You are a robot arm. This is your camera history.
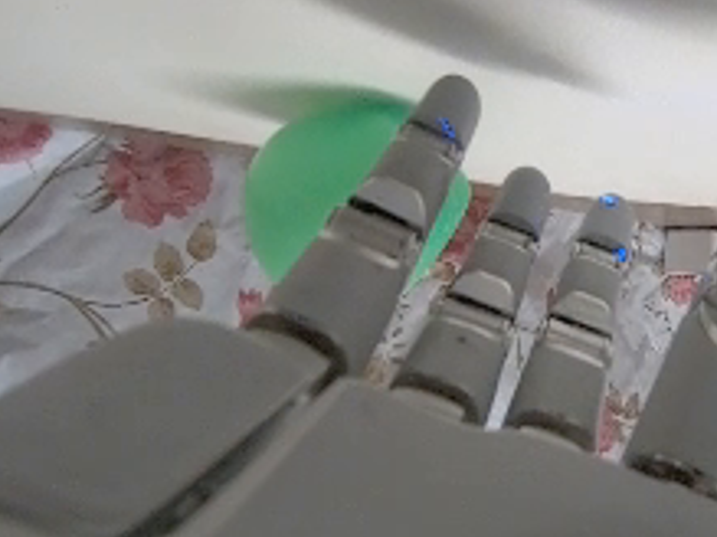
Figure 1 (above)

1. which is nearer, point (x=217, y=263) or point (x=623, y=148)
point (x=623, y=148)
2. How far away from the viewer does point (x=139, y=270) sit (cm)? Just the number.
54.2
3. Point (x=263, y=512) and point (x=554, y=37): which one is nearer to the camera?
point (x=263, y=512)
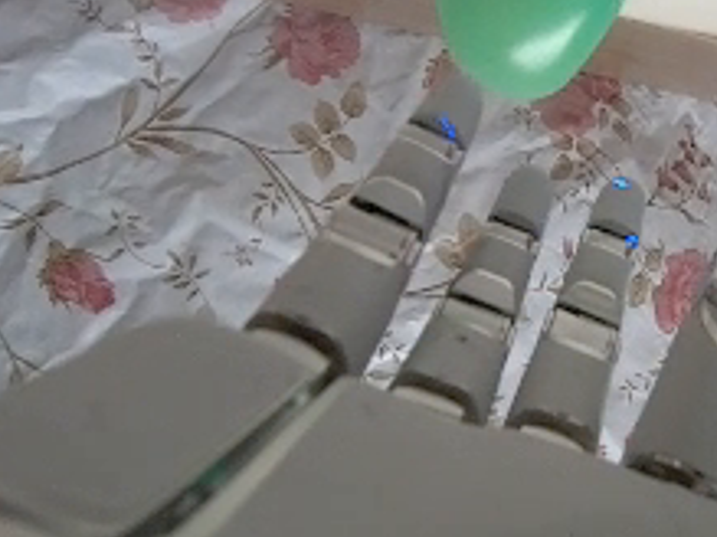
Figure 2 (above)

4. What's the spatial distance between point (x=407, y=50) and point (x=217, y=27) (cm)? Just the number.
12.9
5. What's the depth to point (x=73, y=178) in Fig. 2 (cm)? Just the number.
55.2
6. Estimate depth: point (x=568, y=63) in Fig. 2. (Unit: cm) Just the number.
28.3
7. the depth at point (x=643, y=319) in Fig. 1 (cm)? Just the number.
69.9
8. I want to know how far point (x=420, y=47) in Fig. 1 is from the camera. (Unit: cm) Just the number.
19.9
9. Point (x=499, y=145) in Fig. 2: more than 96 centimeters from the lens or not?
No
